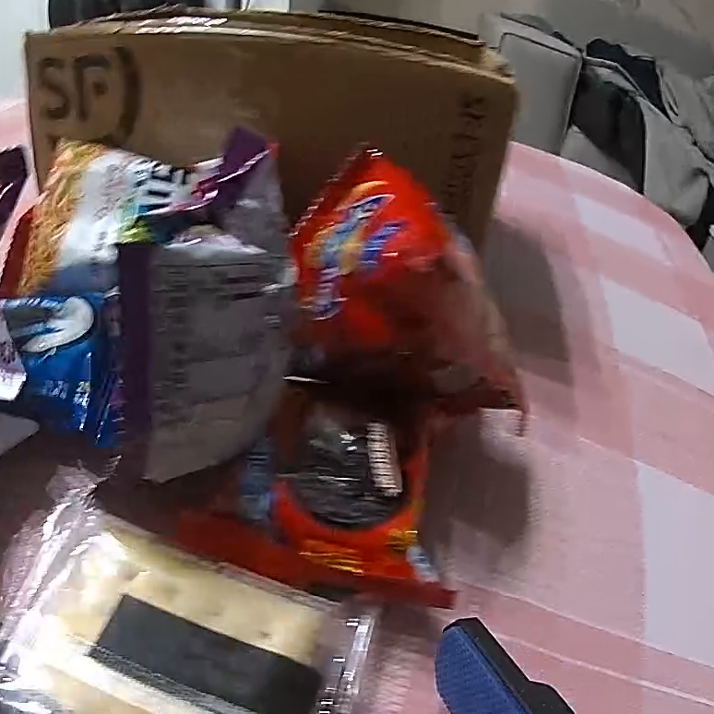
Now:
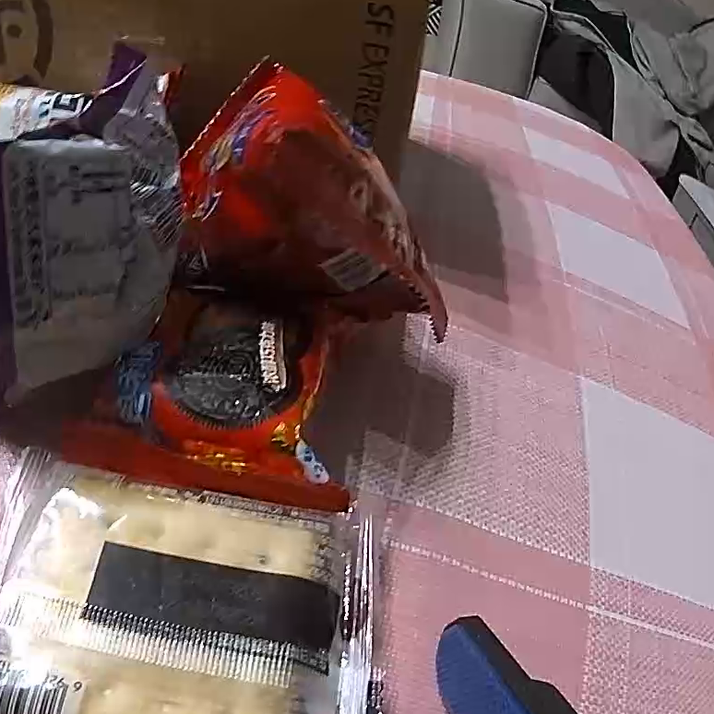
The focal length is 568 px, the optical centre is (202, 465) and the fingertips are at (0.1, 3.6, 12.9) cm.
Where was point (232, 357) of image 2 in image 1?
[346, 458]
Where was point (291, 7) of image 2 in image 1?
[383, 91]
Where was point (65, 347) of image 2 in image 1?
[197, 447]
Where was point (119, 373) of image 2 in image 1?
[241, 470]
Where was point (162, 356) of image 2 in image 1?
[278, 453]
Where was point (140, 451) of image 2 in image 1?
[255, 545]
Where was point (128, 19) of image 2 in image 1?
[217, 87]
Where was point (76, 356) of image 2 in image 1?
[204, 455]
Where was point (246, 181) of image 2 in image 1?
[371, 290]
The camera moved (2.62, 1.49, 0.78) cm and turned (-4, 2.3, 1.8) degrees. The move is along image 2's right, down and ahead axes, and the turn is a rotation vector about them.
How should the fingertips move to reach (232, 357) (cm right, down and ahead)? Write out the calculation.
In image 1: (346, 458)
Lens distortion: small
Corrected for the turn = (346, 458) rotated by (4, -2.3, -1.8) degrees = (322, 414)
Shift in x = 322 - 232 = 90 px
Pixels from centre = 322 - 202 = 120 px
Depth = (focal length * move right - pixels from centre * move ahead) / shift = (568 * 2.62 - 120 * 0.78) / 90 = (1488.16 - 93.6) / 90 = 1394.56 / 90 = 15.5 cm
Right of the camera = (x - centre x) * depth / focal length = (232 - 202) * 15.5 / 568 = 0.8 cm
Down from the camera = (y - centre y) * depth / focal length = (357 - 465) * 15.5 / 568 = -2.9 cm
Offset = (right, down, depth) - fingertips = (0.8, -2.9, 15.5) - (0.1, 3.6, 12.9) = (0.7, -6.5, 2.6) cm
Between the fingers? no
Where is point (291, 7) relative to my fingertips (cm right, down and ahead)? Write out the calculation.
In image 1: (383, 91)
Lens distortion: too large to triangulate
Depth ~ 16.3 cm
Right of the camera ~ 3.4 cm
Down from the camera ~ -17.6 cm
Offset = (right, down, depth) - fingertips = (3.4, -17.6, 16.3) - (0.1, 3.6, 12.9) = (3.3, -21.2, 3.4) cm
Between the fingers? no
